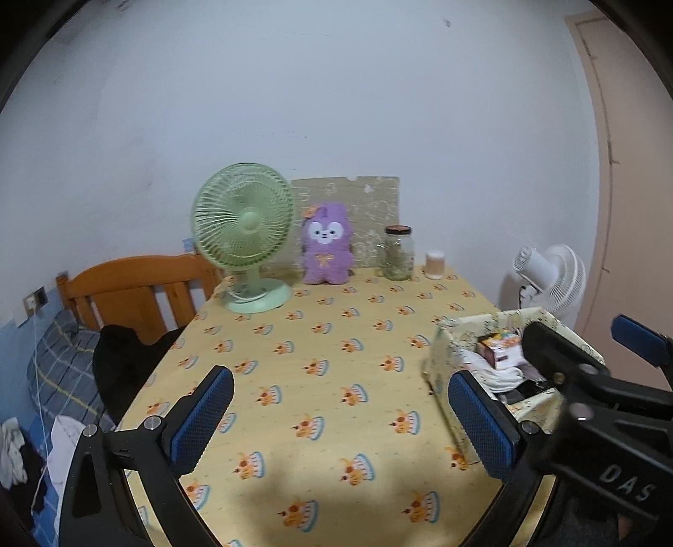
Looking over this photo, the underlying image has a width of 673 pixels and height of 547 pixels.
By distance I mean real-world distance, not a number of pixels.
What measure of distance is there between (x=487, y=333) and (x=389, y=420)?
17.7 cm

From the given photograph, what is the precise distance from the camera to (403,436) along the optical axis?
267 mm

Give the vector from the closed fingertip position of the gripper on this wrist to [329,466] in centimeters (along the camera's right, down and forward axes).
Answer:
(-1.1, 15.0, 10.5)

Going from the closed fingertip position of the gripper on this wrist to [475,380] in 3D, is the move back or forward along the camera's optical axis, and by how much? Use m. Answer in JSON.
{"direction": "back", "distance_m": 0.036}

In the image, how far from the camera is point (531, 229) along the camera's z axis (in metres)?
0.778

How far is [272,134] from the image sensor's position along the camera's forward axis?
0.620 metres

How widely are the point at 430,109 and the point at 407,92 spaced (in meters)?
0.087

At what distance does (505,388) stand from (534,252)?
0.649 m

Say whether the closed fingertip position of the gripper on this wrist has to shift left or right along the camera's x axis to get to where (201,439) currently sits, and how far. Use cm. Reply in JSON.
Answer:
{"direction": "left", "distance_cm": 4.9}

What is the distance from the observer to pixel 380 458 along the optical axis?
24.0 cm

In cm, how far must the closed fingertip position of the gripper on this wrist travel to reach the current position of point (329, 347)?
31.6

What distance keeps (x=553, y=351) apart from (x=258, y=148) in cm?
78.0

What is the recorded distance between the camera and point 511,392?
24.3cm

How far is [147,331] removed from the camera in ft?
2.651

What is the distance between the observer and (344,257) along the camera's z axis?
68.1 cm

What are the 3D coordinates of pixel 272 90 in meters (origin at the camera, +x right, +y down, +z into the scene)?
(-0.193, -0.589, 0.560)

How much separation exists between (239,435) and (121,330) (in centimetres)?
70.3

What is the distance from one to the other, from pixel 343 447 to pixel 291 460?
6.0 centimetres

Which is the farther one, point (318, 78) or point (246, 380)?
point (318, 78)

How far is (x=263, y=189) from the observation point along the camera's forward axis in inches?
18.07

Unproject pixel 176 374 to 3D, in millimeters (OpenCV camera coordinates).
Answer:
(-280, 137, 369)

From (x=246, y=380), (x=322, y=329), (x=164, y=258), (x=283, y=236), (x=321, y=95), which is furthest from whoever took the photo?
(x=164, y=258)

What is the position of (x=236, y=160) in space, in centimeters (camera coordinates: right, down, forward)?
(-30.0, -38.9, 64.2)

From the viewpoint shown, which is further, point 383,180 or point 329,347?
point 383,180

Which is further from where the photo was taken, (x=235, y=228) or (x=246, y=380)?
(x=235, y=228)

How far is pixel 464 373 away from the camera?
3.98 inches

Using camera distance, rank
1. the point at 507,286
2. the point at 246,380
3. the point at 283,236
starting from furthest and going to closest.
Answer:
1. the point at 507,286
2. the point at 283,236
3. the point at 246,380
